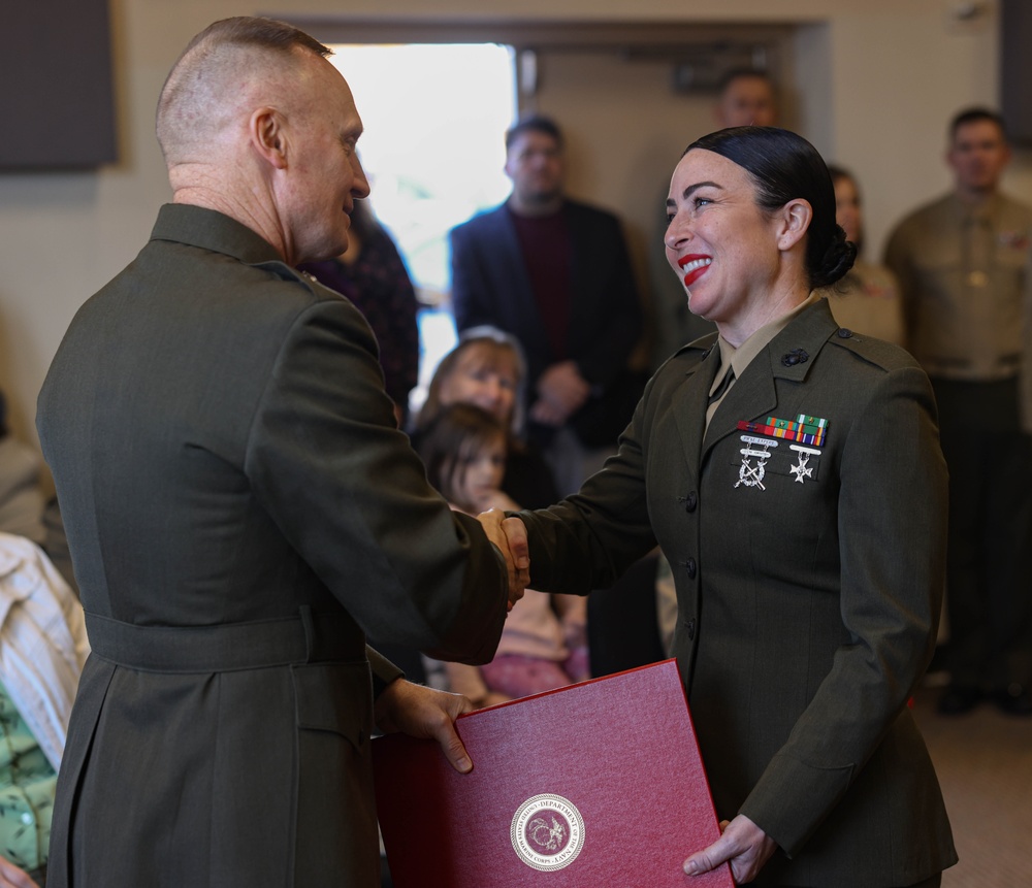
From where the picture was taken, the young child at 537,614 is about 438.6 cm away.
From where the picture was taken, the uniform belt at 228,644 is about 230.0 cm away.
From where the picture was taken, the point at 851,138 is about 612.4 cm away.
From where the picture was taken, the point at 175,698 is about 231.0 cm away.
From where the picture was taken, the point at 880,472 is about 245.6 cm away.
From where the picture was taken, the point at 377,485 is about 226.4 cm away.
